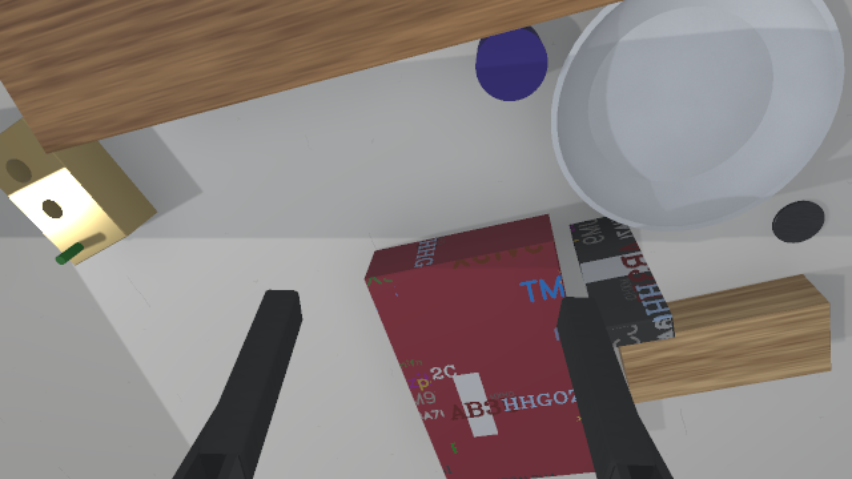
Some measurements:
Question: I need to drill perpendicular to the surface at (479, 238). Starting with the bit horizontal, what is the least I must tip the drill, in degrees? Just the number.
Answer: 0

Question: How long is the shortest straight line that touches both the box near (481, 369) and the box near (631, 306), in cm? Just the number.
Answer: 0.9

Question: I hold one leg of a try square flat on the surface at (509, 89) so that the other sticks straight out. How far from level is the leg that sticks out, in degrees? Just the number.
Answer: 90

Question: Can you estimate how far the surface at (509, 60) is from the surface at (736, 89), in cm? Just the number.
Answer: 10.6

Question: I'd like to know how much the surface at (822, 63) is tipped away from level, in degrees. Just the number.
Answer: 55

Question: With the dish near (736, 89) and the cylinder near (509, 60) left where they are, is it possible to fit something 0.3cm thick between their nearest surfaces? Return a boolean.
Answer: True

